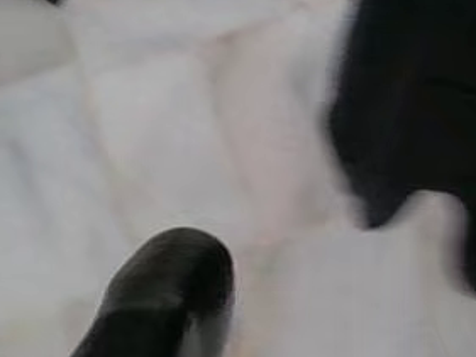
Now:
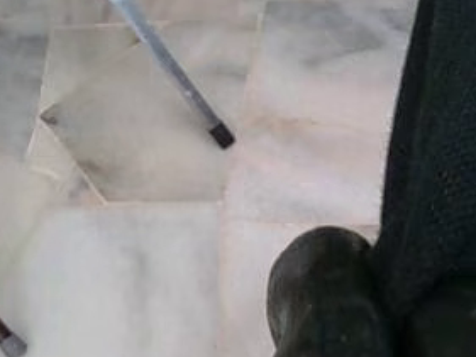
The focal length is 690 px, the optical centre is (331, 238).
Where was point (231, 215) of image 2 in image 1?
[88, 71]
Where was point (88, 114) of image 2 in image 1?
out of view
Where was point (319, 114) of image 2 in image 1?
out of view
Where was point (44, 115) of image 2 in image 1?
out of view
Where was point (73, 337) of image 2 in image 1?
out of view
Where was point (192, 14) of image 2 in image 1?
out of view
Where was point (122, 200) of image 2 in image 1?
out of view
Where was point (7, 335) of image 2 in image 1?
out of view
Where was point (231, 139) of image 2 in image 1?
out of view
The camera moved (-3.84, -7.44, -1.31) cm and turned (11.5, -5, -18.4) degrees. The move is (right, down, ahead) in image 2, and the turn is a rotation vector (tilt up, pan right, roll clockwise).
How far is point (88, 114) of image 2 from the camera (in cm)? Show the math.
Same point in image 1: out of view, so can't triangulate
Depth ~ 100.0 cm
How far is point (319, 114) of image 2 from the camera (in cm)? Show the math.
Same point in image 1: out of view, so can't triangulate
Depth ~ 92.5 cm
